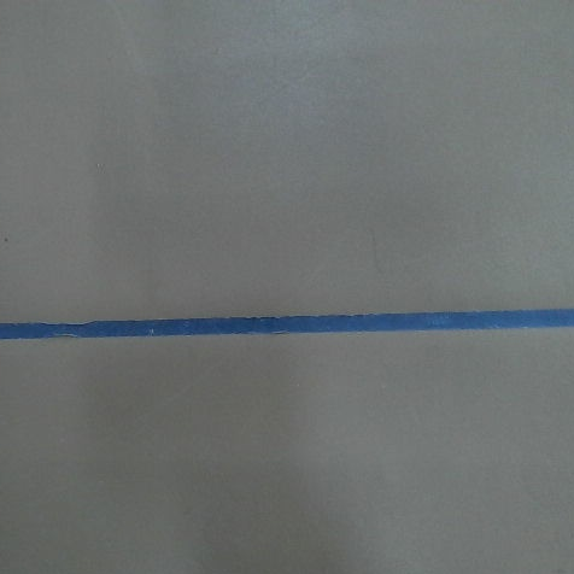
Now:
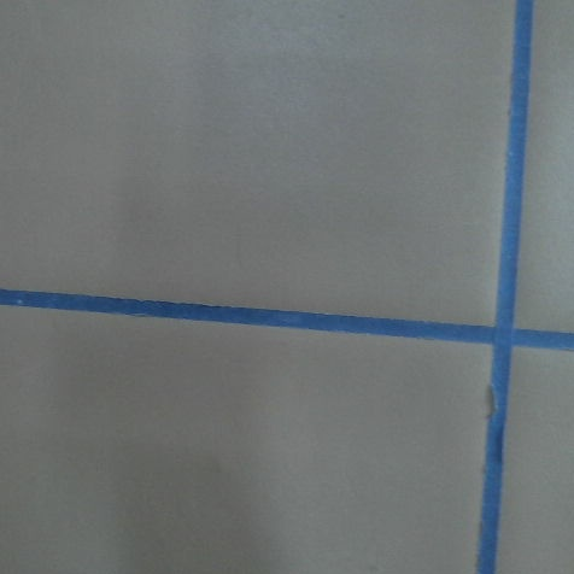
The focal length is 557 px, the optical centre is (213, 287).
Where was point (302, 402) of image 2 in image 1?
[461, 405]
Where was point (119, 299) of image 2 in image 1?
[255, 318]
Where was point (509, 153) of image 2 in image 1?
out of view
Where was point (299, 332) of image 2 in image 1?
[450, 333]
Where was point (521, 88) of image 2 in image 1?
out of view
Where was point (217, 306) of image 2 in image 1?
[359, 315]
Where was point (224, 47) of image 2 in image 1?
[335, 43]
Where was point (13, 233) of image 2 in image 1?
[136, 262]
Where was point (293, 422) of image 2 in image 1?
[455, 427]
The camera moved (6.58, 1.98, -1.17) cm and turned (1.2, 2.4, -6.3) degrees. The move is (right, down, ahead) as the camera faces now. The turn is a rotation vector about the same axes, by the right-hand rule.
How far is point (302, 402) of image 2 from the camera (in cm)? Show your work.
In image 1: (461, 405)
Lens distortion: small
With the camera's turn undone = (461, 405) rotated by (-1.2, -2.4, 6.3) degrees = (420, 440)
Parallax in x = 420 - 302 = 118 px
Pixels from centre = 420 - 213 = 207 px
Depth = (focal length × move right - pixels from centre × move ahead) / parallax = (557 × 6.58 - 207 × (-1.17)) / 118 = (3665.06 - (-242.19)) / 118 = 3907.25 / 118 = 33.1 cm
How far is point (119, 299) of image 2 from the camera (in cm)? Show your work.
In image 1: (255, 318)
Lens distortion: small
With the camera's turn undone = (255, 318) rotated by (-1.2, -2.4, 6.3) degrees = (227, 333)
Parallax in x = 227 - 119 = 108 px
Pixels from centre = 227 - 213 = 14 px
Depth = (focal length × move right - pixels from centre × move ahead) / parallax = (557 × 6.58 - 14 × (-1.17)) / 108 = (3665.06 - (-16.38)) / 108 = 3681.44 / 108 = 34.1 cm
